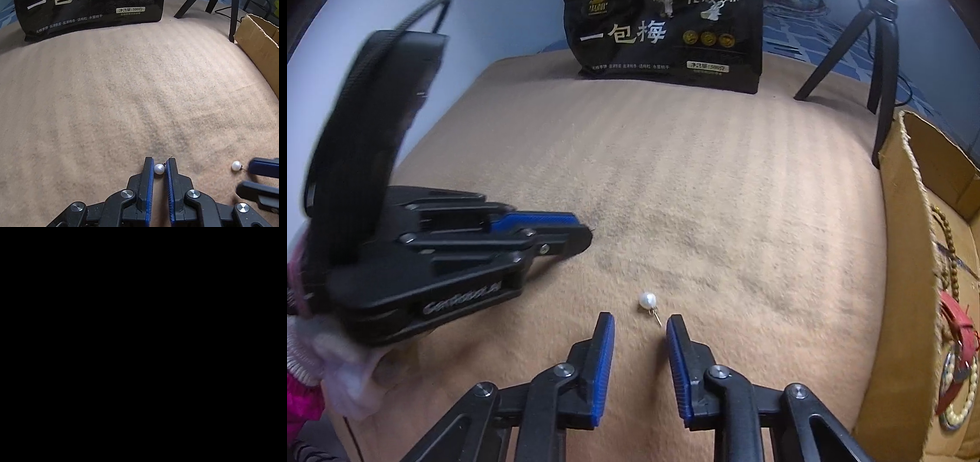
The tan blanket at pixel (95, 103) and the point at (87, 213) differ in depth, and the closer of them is the point at (87, 213).
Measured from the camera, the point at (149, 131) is 14 cm away.
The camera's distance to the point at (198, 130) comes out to 14 cm.
